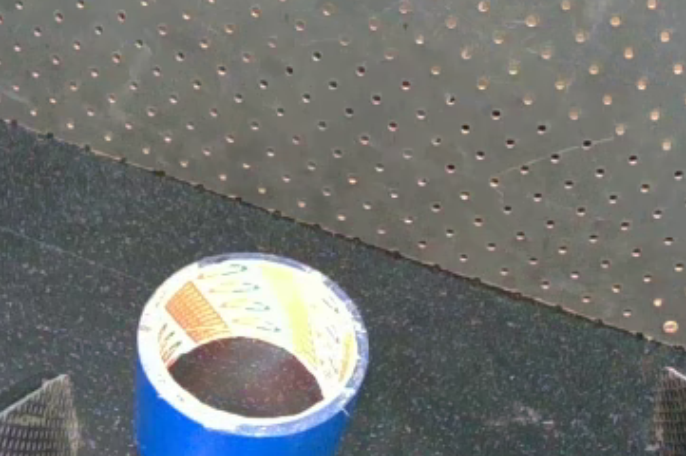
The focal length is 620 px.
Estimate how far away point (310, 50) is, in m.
0.34
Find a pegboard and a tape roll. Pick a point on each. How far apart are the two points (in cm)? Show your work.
Pegboard: pixel (610, 90), depth ≈ 31.9 cm
Tape roll: pixel (251, 339), depth ≈ 30.2 cm
Offset across the image ≈ 21.9 cm
Depth offset = 31.9 - 30.2 = 1.7 cm
Straight-line distance = √(offset across the image² + depth offset²) = √(21.9² + 1.7²) = 22.0 cm
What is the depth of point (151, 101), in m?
0.37
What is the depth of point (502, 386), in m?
0.32
